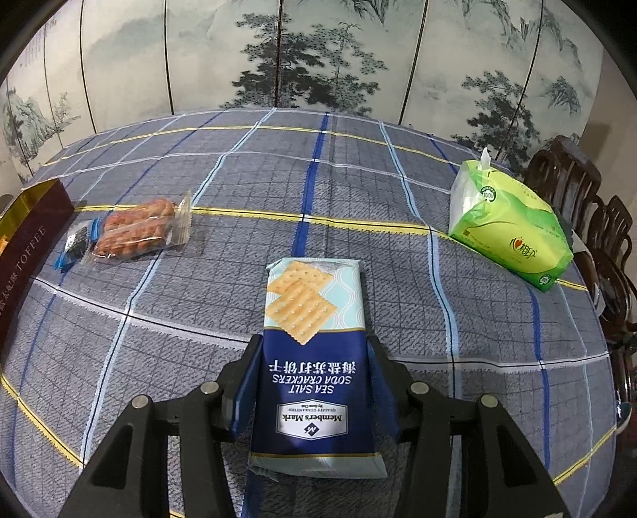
Which one is less deep in the scene, point (147, 140) or point (514, 293)? Answer: point (514, 293)
Which one is less deep in the scene, point (122, 393) or point (149, 165)? Answer: point (122, 393)
Which one is less deep in the scene, point (266, 146) or point (116, 211)? Answer: point (116, 211)
So how far away from us is point (165, 114) in this picture? (Unit: cm) Number only. Answer: 76.4
How long would a straight line from point (266, 146) to point (514, 293) be? (Unit: cm) Number only. Answer: 31.7
